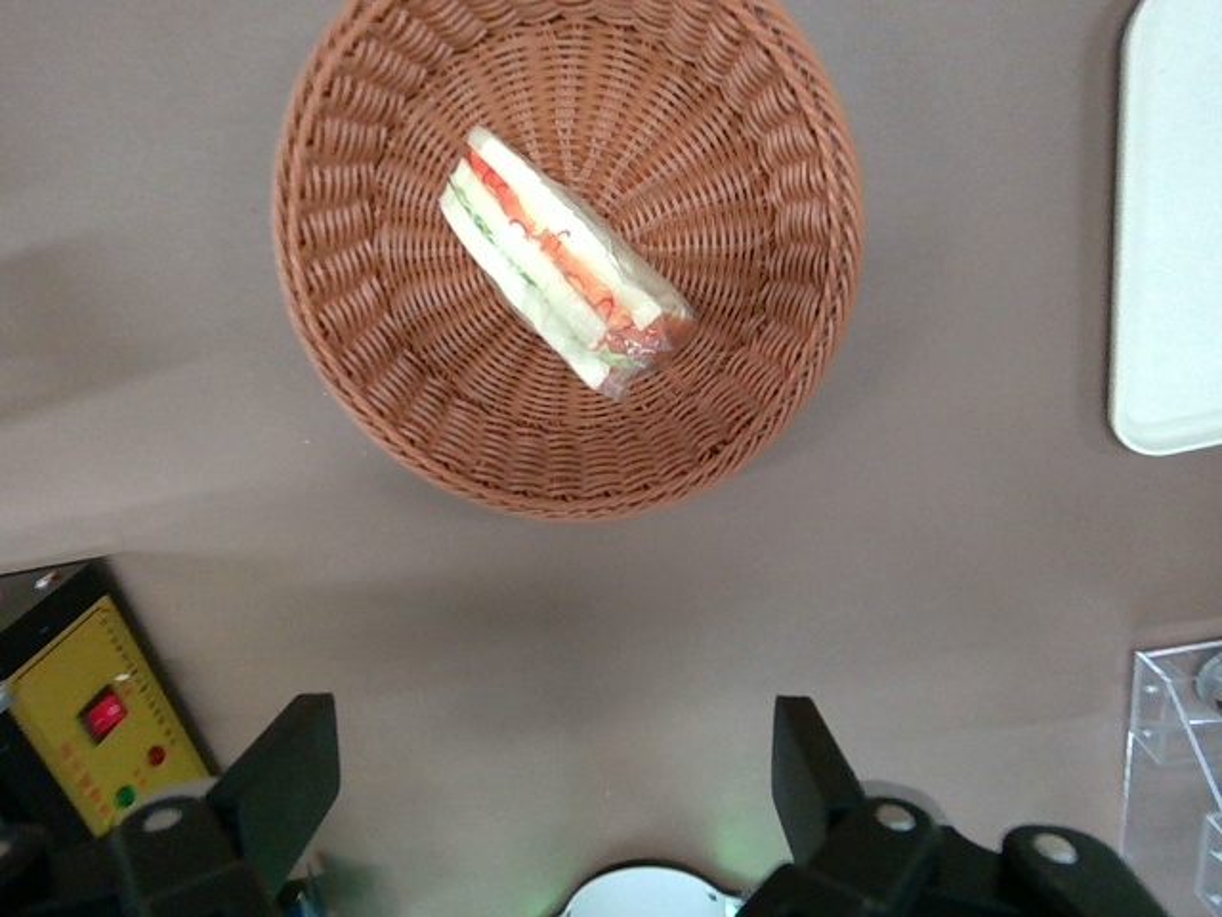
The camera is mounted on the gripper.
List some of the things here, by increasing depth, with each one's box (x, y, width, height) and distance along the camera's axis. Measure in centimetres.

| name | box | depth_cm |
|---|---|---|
| wrapped sandwich | [439, 128, 254, 269] | 31.4 |
| brown wicker basket | [273, 0, 588, 520] | 38.5 |
| white plastic tray | [1109, 0, 113, 455] | 42.5 |
| yellow black control box | [0, 560, 212, 284] | 47.3 |
| clear acrylic box | [1121, 640, 101, 277] | 60.0 |

